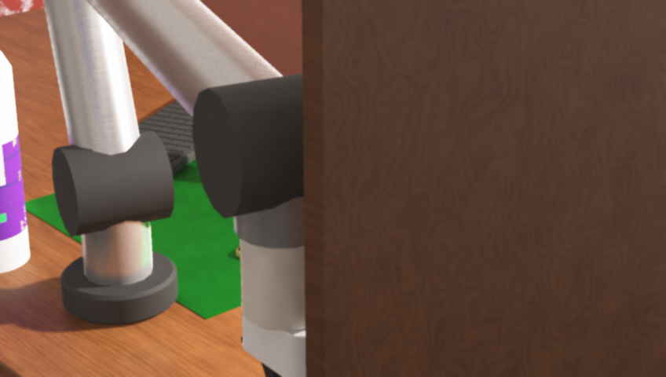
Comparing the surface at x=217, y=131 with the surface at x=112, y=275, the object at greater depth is the surface at x=112, y=275.
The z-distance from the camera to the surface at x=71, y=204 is 1.42 m.
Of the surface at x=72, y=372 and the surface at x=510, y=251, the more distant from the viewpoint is the surface at x=72, y=372.
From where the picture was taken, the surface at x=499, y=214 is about 1.03 m away.
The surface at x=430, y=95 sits 0.94 m from the camera.
